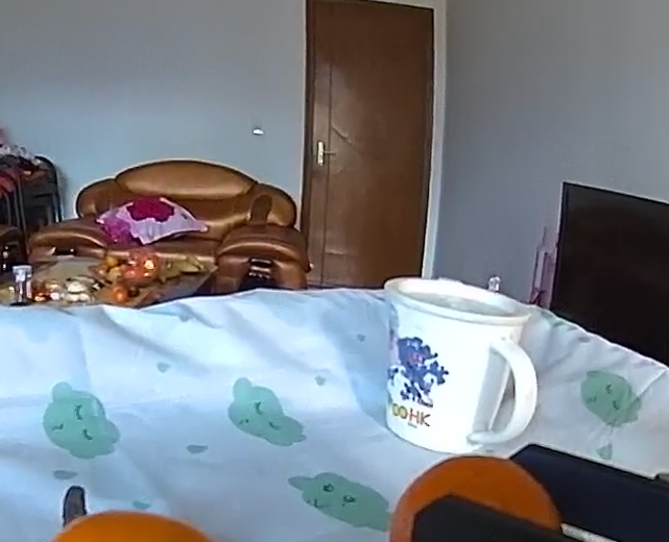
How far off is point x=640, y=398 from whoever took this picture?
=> About 1.4 feet.
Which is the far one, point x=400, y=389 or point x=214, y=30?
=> That's point x=214, y=30.
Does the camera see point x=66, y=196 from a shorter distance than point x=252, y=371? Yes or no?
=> No.
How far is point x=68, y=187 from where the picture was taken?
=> About 13.7 feet.
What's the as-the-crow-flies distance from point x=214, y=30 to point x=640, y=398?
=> About 13.8 feet.
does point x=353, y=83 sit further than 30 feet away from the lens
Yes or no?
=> No.
